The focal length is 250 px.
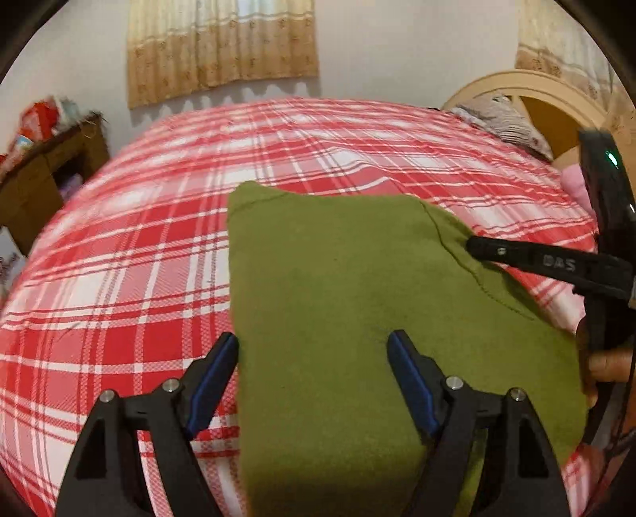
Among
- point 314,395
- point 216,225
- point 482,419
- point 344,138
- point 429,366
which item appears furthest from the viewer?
point 344,138

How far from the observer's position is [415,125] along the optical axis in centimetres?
63.4

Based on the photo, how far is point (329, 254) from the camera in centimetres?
17.9

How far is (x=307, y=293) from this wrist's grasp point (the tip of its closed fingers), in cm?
3.1

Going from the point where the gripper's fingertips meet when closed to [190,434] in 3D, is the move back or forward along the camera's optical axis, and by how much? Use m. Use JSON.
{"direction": "back", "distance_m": 0.072}

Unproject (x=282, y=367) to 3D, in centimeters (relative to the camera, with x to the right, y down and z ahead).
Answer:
(-1.4, 4.9, 11.9)

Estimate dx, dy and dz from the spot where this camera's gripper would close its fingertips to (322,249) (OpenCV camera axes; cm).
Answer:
(1.0, -5.2, 5.2)

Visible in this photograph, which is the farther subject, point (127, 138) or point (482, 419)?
point (127, 138)

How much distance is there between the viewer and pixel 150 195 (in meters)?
0.263

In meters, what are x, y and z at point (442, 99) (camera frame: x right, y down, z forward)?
(1.078, -1.406, 1.389)

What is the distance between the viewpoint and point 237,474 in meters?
0.086

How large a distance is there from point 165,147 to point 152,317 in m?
0.465

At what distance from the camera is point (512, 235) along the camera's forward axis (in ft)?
0.806

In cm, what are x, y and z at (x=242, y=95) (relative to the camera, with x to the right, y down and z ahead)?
(-51.7, -134.3, 144.2)

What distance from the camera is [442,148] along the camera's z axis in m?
0.468

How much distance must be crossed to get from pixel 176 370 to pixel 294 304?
85 mm

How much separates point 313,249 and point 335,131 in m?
0.420

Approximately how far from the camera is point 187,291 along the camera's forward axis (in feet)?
0.531

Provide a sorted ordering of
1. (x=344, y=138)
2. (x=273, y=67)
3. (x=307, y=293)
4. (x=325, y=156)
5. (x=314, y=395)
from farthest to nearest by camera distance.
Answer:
(x=273, y=67)
(x=344, y=138)
(x=325, y=156)
(x=307, y=293)
(x=314, y=395)

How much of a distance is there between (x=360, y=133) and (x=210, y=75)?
1.538 m

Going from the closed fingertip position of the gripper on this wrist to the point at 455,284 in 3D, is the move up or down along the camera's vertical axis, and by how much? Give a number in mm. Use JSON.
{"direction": "up", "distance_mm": 25}

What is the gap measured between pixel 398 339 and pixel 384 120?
0.740 meters

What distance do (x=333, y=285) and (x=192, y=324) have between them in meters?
0.097

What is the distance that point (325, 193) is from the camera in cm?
27.4

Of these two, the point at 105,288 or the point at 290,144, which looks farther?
the point at 290,144

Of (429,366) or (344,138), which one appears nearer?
(429,366)

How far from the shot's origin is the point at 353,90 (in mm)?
1578
